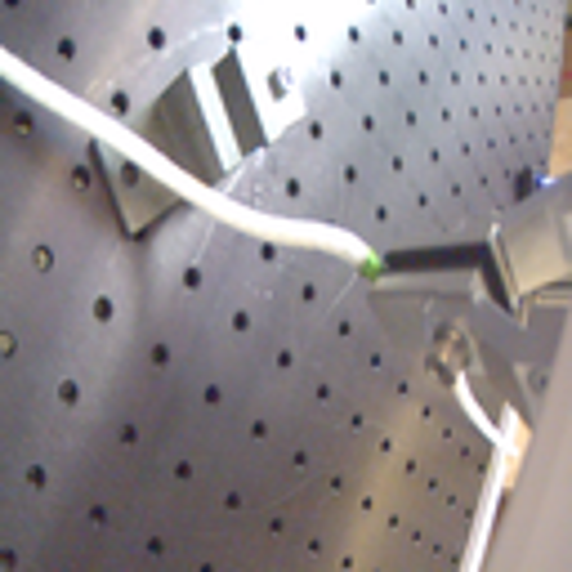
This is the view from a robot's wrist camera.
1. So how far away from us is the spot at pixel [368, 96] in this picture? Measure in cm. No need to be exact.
22 cm.
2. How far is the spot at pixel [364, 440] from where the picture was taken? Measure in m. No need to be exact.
0.22 m.
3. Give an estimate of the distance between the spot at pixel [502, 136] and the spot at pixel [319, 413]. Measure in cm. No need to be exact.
21 cm.
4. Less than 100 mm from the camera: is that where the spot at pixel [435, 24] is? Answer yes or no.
No.
